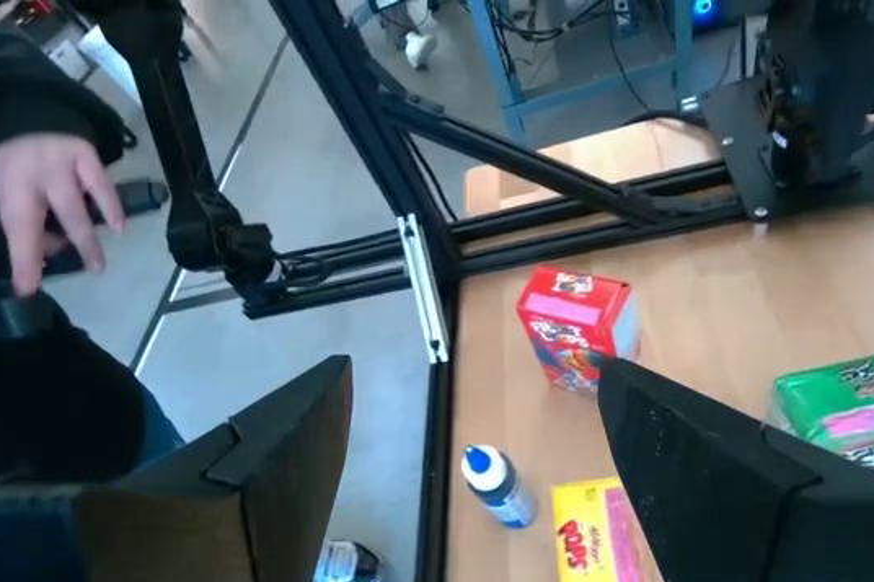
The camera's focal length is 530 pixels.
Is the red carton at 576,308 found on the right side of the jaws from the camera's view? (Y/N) Y
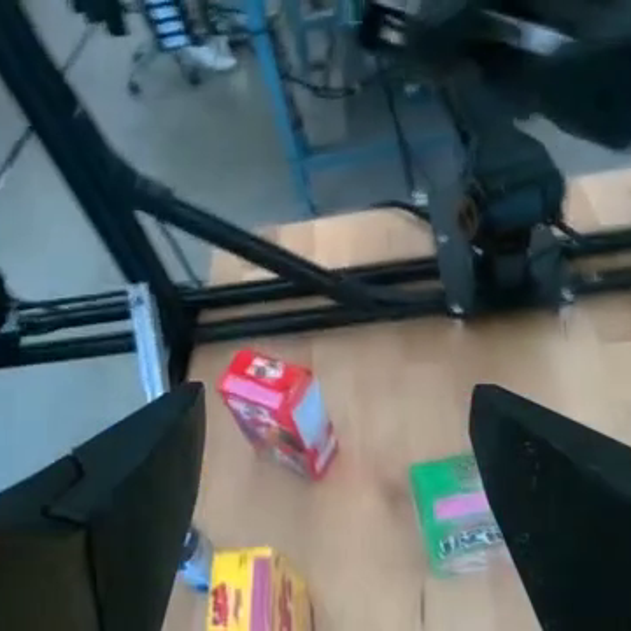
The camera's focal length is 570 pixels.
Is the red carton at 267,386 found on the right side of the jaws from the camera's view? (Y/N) N
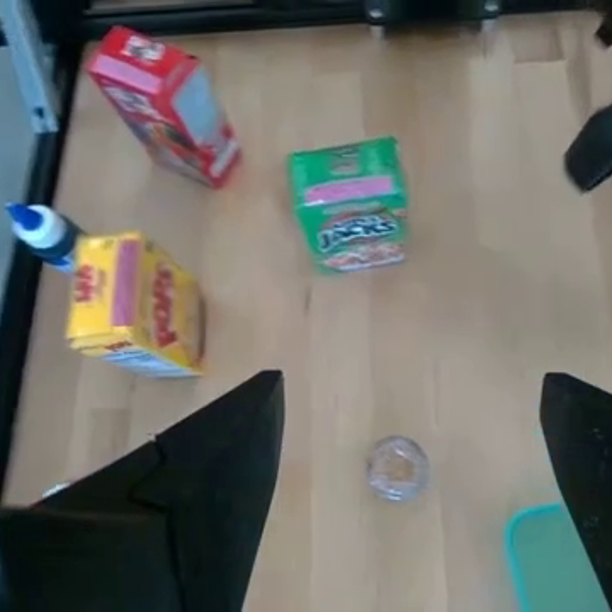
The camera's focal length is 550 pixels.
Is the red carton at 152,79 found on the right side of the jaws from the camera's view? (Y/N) N
